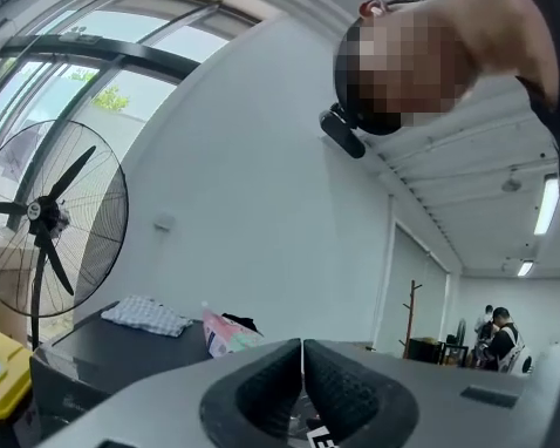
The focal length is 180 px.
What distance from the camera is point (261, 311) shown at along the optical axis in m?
1.058

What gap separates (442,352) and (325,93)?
346.5cm

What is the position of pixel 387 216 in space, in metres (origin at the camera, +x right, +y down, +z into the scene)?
(1.218, -0.114, 1.813)

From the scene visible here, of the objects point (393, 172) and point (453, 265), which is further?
point (453, 265)

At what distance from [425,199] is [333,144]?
1.601m

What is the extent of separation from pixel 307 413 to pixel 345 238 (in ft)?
4.374

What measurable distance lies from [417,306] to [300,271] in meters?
2.456

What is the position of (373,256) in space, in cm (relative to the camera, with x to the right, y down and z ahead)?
(93.4, 31.0, 160.2)

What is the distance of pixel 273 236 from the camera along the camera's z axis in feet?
3.885

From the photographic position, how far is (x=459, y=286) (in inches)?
118.01

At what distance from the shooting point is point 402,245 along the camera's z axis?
203.6 cm

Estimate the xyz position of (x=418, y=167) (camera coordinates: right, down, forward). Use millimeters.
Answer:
(1499, -680, 1593)

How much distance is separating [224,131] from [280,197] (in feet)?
1.964

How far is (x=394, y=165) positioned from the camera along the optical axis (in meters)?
1.753

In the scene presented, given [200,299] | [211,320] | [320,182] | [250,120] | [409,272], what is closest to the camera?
[211,320]

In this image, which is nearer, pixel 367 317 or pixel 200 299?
pixel 200 299

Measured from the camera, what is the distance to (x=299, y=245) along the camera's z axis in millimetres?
1255

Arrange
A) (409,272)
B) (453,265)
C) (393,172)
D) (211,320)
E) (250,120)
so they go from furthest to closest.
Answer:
(453,265)
(409,272)
(393,172)
(250,120)
(211,320)

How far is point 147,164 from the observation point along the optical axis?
919 millimetres

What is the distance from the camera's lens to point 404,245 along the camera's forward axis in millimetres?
2068

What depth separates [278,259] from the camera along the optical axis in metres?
1.169

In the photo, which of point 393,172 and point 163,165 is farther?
point 393,172

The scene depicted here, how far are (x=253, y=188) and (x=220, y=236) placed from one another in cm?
38.2
